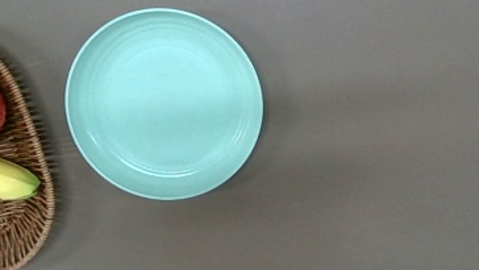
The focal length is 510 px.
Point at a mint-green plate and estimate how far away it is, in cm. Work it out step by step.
Pixel: (162, 92)
Endpoints: (66, 104), (262, 104)
Size in pixels = 262 − 66 = 196 px
Real size ≈ 19.7 cm
Distance from the camera = focal length × real size ÷ size in pixels = 510 × 19.7 ÷ 196 = 51.3 cm
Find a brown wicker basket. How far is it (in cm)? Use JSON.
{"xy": [8, 232], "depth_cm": 55.2}
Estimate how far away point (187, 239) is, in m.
0.573
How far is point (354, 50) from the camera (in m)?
0.530
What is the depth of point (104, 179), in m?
0.555
